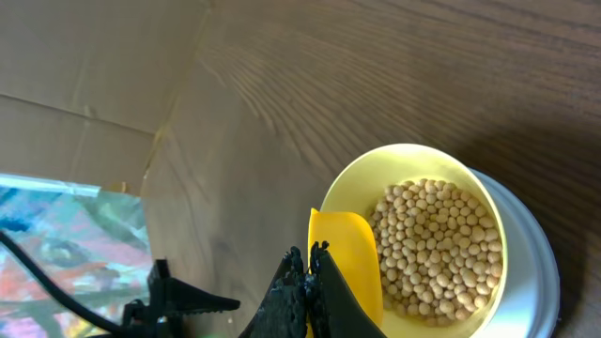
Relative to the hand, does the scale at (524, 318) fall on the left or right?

Right

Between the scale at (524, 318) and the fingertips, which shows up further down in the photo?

The scale at (524, 318)

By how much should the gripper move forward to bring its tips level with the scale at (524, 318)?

1.7 inches

